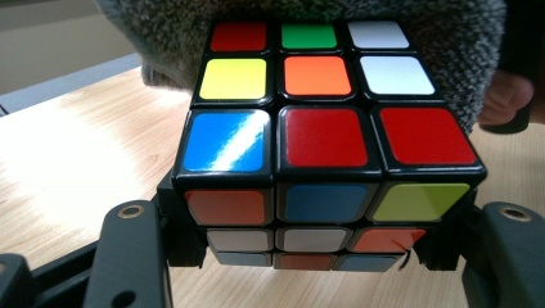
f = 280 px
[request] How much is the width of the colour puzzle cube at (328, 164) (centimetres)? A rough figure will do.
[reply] It's about 6cm across.
